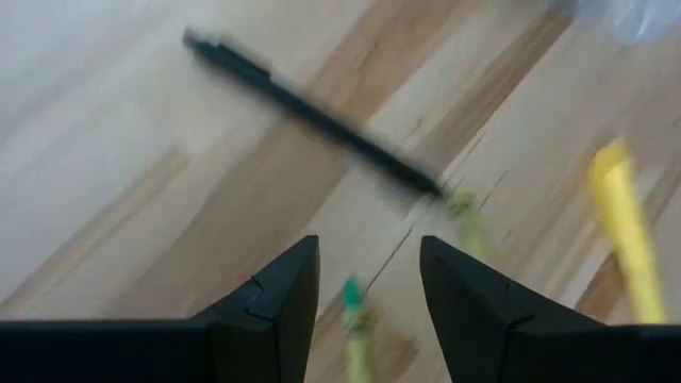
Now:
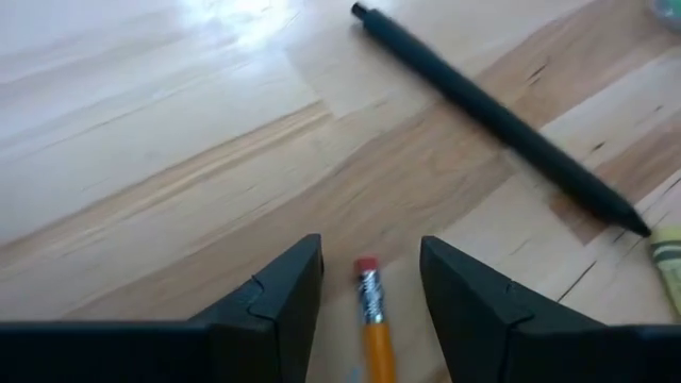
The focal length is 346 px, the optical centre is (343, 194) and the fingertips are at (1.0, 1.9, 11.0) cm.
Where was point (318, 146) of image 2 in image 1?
[187, 187]
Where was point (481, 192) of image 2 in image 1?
[323, 193]
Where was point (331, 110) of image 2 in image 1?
[189, 149]
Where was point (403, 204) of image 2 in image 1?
[266, 216]
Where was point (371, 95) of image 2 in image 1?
[223, 122]
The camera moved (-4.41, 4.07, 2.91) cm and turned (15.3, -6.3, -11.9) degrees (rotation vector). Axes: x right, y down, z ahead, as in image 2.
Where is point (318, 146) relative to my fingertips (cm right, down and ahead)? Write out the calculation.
Match in image 1: (187, 187)
Lens distortion: small
With the camera's turn undone = (187, 187) rotated by (-15.3, 6.3, 11.9) degrees = (223, 251)
Parallax in y = 251 − 146 = 105 px
Pixels from centre = 251 − 194 = 57 px
Depth = (focal length × move down − pixels from centre × move ahead) / parallax = (346 × 4.07 − 57 × 2.91) / 105 = (1408.22 − 165.87) / 105 = 1242.35 / 105 = 11.8 cm
Right of the camera = (x − centre x) × depth / focal length = (318 − 343) × 11.8 / 346 = -0.9 cm
Down from the camera = (y − centre y) × depth / focal length = (146 − 194) × 11.8 / 346 = -1.6 cm
From the fingertips = (right, down, depth) − fingertips = (-0.9, -1.6, 11.8) − (1.0, 1.9, 11.0) = (-1.9, -3.5, 0.8) cm
Is that point where the fingertips would close? no
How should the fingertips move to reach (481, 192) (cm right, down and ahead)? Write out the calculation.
Match in image 1: (323, 193)
Lens distortion: small
With the camera's turn undone = (323, 193) rotated by (-15.3, 6.3, 11.9) degrees = (352, 287)
Parallax in x = 352 − 481 = -129 px
Pixels from centre = 352 − 343 = 9 px
Depth = (focal length × move right − pixels from centre × move ahead) / parallax = (346 × (-4.41) − 9 × 2.91) / (-129) = (-1525.86 − 26.19) / (-129) = -1552.05 / (-129) = 12.0 cm
Right of the camera = (x − centre x) × depth / focal length = (481 − 343) × 12.0 / 346 = 4.8 cm
Down from the camera = (y − centre y) × depth / focal length = (192 − 194) × 12.0 / 346 = -0.1 cm
From the fingertips = (right, down, depth) − fingertips = (4.8, -0.1, 12.0) − (1.0, 1.9, 11.0) = (3.8, -2.0, 1.0) cm
Is that point where the fingertips would close? no
